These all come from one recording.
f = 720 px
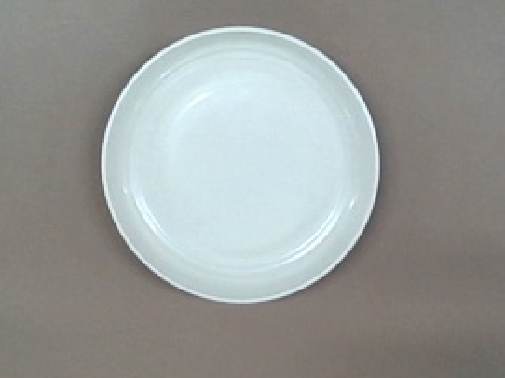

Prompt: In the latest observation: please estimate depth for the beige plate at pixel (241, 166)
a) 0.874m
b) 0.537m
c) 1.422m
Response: b)

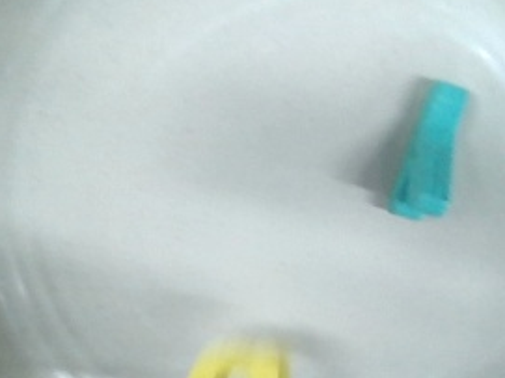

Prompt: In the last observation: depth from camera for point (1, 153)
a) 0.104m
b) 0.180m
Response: b)

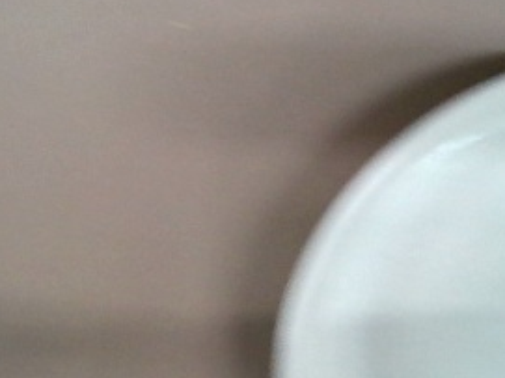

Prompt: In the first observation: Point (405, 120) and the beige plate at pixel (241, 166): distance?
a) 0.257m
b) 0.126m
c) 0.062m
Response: b)

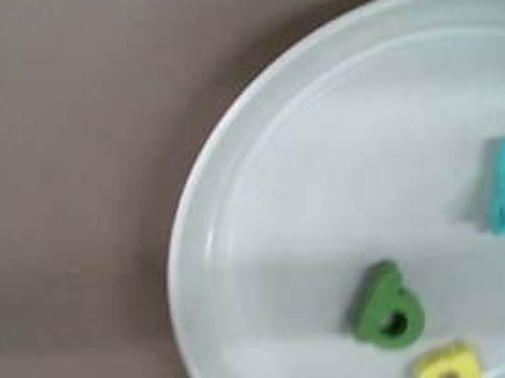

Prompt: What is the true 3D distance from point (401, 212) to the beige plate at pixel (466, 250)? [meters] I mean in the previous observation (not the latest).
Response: 0.028m

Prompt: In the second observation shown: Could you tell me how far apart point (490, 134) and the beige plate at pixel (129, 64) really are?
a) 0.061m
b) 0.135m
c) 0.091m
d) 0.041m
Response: c)

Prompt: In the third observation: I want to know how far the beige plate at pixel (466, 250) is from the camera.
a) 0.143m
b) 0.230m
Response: b)

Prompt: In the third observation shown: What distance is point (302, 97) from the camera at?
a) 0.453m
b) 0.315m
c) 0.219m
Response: c)

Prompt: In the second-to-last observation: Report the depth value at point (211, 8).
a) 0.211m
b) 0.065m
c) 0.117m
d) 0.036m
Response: a)

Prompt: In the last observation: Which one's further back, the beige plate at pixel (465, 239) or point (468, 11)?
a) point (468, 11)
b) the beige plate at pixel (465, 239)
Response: b)

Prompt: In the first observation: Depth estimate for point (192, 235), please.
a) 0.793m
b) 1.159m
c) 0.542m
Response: c)

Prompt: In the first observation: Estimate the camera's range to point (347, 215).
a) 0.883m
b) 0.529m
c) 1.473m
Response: b)

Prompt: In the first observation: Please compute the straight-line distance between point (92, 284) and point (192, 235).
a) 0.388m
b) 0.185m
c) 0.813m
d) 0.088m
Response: d)

